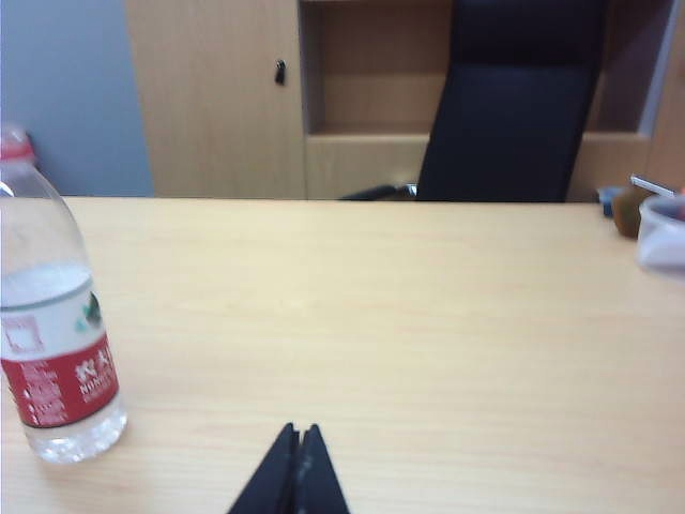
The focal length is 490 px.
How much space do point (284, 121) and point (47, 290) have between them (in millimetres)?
1244

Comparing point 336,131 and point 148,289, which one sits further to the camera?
point 336,131

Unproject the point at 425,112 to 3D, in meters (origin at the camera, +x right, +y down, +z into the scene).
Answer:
(0.289, -0.536, 1.834)

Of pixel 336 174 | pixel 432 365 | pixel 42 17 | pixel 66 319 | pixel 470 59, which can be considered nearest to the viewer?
pixel 66 319

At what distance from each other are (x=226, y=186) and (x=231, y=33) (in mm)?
447

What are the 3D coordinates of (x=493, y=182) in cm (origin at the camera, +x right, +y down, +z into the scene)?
(36.0, -18.0, 120.7)

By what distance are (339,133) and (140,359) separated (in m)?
1.257

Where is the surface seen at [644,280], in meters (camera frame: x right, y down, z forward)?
(0.354, 0.029, 0.584)

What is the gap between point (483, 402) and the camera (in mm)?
388

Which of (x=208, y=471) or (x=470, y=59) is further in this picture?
(x=470, y=59)

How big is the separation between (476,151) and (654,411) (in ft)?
3.141

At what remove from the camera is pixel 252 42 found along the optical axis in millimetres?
1383

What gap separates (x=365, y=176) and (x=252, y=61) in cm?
46.5

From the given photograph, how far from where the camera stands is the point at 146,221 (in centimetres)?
82.9

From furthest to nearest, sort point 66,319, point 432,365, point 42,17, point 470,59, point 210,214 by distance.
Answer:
point 42,17 > point 470,59 > point 210,214 > point 432,365 > point 66,319

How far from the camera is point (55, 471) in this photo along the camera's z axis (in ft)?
1.086

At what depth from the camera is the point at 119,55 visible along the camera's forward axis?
1850 millimetres

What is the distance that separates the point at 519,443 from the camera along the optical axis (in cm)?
34.5

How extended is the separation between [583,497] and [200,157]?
1.441 m

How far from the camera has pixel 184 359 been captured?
0.452 metres

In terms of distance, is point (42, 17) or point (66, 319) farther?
point (42, 17)

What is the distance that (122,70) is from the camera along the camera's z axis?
1.870m

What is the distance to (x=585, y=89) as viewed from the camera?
41.85 inches
